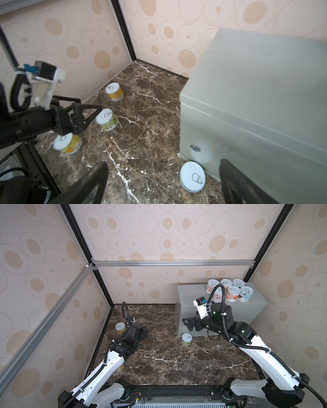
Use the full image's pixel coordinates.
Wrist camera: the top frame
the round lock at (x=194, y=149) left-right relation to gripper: right
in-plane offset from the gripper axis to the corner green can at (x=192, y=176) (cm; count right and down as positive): [9.3, 26.5]
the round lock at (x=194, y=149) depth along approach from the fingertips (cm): 14.1
